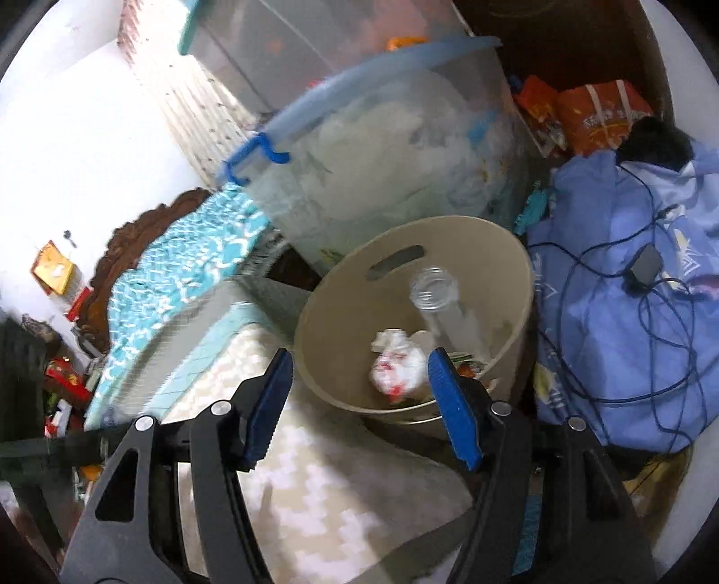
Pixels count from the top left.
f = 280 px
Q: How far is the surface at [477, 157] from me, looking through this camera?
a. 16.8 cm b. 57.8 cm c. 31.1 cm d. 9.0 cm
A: c. 31.1 cm
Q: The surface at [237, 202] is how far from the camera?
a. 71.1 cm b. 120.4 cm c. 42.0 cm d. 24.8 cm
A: b. 120.4 cm
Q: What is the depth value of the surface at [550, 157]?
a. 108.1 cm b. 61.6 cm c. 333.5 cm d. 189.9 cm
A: b. 61.6 cm
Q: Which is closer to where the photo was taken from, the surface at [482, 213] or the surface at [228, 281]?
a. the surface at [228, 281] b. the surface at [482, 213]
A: b. the surface at [482, 213]
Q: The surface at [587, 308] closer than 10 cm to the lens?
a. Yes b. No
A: b. No
